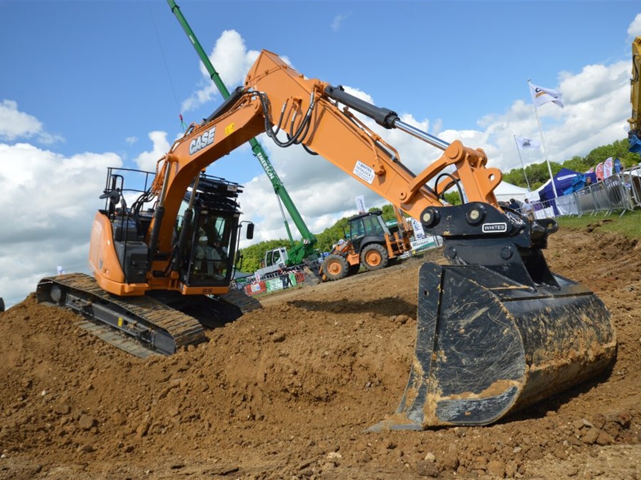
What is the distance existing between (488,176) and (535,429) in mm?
2042

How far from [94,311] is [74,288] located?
0.58 metres

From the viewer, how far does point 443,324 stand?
361 centimetres

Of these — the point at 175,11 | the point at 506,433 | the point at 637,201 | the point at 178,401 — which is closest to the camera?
the point at 506,433

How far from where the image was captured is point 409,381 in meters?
3.81

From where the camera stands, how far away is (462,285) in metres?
3.57

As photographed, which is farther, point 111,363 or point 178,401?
point 111,363

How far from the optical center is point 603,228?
13204 mm

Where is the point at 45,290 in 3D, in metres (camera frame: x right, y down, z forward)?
(-4.95, 0.92, 8.78)

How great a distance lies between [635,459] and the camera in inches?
106

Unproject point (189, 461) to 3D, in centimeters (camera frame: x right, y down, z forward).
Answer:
(-113, 192, 418)

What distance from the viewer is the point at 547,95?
23.3m

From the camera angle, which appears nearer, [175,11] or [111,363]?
[111,363]

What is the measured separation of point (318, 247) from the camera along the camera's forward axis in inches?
2754

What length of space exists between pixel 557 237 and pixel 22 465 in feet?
44.7

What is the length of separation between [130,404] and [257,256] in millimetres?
67474

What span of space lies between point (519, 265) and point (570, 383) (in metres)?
1.02

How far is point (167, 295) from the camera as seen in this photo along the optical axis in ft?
27.4

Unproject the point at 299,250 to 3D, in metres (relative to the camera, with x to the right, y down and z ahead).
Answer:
(-1.25, 0.64, 29.15)

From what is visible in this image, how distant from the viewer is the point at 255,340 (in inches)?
242

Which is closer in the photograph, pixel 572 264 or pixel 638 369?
pixel 638 369

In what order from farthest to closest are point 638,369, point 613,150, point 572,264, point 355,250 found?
1. point 613,150
2. point 355,250
3. point 572,264
4. point 638,369

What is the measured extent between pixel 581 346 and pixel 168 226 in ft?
20.8
